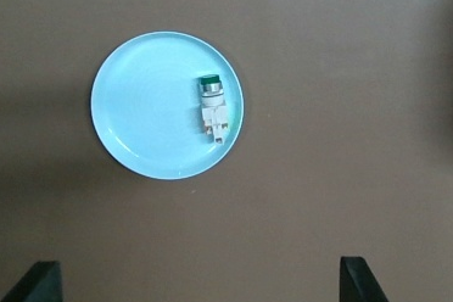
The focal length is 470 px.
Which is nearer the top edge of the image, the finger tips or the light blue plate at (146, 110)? the light blue plate at (146, 110)
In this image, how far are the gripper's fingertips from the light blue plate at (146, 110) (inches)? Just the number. 17.2
